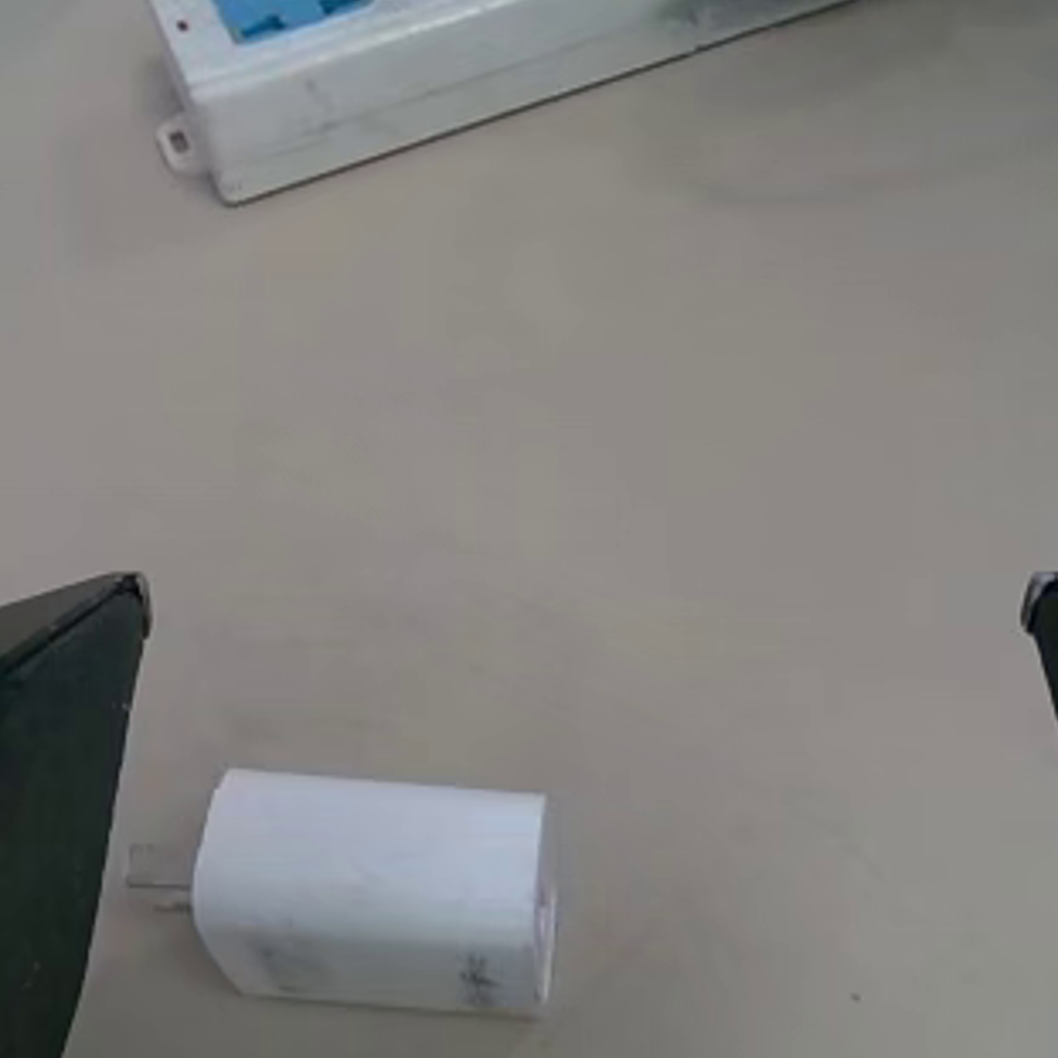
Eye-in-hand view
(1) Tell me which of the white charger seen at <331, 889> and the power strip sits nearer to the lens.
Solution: the white charger
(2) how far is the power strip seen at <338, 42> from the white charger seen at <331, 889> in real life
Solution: 19.5 cm
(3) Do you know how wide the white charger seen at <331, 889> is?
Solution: 3.3 cm
